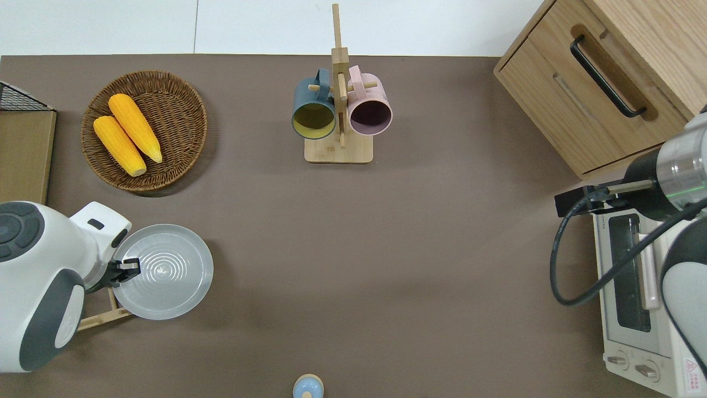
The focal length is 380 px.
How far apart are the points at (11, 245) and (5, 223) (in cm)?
2.6
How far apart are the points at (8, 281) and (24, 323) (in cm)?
4.6
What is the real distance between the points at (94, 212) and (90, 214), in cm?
0.6
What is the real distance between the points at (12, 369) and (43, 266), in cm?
10.5
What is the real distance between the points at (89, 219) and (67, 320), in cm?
16.1
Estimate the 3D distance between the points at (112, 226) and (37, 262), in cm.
15.5
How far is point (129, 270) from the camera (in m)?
0.642
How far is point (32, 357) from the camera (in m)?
0.392
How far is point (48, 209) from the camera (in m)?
0.417
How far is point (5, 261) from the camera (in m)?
0.370
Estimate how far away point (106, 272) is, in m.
0.568
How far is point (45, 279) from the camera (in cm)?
40.5
